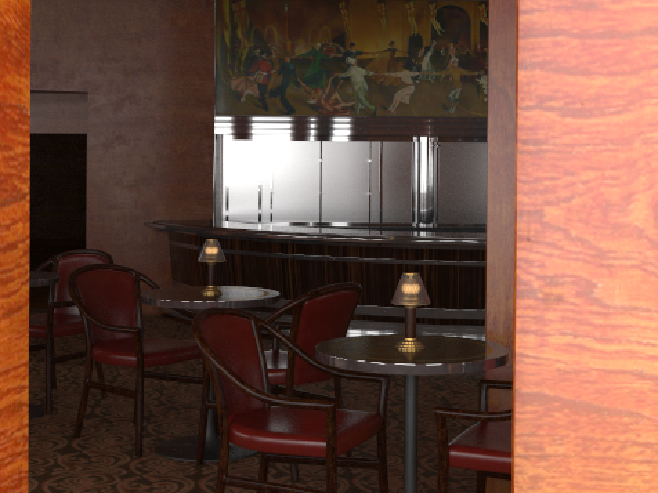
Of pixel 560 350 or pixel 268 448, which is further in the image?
pixel 268 448

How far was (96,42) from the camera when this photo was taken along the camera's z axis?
13370 millimetres

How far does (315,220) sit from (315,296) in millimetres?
9011

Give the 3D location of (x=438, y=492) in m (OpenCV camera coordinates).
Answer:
(0.34, 0.77, 3.88)

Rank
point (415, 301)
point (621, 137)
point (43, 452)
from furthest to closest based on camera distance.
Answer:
point (43, 452), point (415, 301), point (621, 137)

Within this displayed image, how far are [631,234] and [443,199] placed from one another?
12.2 meters

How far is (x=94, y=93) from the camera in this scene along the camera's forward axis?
13.4 metres

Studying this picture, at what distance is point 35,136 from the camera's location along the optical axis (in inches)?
1022

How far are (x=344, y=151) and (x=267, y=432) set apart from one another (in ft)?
33.4

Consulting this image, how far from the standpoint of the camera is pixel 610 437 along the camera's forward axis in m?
2.03

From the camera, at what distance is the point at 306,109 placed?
1382 cm

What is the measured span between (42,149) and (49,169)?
0.44 meters

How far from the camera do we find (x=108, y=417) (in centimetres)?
639

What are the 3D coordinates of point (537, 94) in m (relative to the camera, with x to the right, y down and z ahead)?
(0.34, -0.25, 2.00)

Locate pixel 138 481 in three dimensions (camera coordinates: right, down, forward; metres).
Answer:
(-0.79, 0.97, 5.16)

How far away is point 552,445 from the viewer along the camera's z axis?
204cm

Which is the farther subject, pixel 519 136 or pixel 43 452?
pixel 43 452

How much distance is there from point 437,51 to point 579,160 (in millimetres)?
12050

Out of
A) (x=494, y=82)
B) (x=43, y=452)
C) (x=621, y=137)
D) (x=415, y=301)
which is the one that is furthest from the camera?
(x=43, y=452)

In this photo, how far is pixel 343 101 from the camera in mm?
13831

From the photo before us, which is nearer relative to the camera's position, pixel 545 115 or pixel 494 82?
pixel 545 115

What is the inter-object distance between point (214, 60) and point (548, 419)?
39.3 ft

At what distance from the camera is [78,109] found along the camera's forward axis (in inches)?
546
